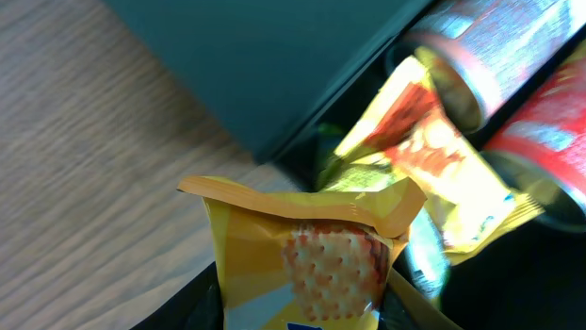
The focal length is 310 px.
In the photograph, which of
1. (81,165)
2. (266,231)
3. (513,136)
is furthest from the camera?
(81,165)

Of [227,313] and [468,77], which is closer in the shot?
[227,313]

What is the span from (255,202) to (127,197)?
0.165 metres

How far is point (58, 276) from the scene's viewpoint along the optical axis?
0.672 ft

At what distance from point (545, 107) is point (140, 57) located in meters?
0.245

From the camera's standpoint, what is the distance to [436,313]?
0.202 feet

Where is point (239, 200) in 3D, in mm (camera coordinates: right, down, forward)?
(-13, 9, 75)

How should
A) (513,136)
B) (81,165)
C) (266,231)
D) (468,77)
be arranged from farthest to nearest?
(81,165)
(513,136)
(468,77)
(266,231)

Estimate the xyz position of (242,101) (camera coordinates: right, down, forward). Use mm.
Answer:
(-22, -28, 135)

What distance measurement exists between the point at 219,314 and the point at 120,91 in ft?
0.584

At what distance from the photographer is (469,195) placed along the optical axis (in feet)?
0.556

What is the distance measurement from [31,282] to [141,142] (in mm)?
118

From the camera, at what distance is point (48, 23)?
0.658ft

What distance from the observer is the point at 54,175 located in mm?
203

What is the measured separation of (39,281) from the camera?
8.04 inches

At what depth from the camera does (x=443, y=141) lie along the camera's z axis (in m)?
0.161

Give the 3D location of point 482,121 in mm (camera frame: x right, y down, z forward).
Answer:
(97, -22, 154)

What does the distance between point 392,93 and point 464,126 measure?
1.81 inches

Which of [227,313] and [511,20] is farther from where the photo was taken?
[511,20]

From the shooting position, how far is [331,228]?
0.242ft

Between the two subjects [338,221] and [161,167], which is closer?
[338,221]

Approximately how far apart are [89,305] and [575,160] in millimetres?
298

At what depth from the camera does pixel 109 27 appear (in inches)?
7.96
